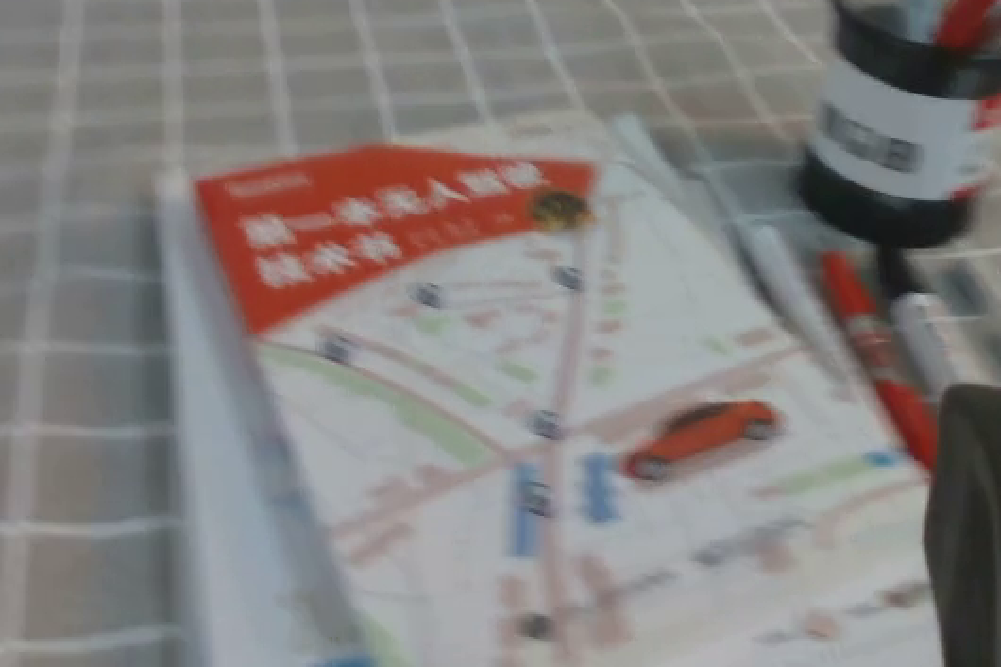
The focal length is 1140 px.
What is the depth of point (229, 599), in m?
0.327
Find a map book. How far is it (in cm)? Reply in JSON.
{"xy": [542, 444], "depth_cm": 35.6}
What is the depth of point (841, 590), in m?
0.321
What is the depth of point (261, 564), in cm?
33.7
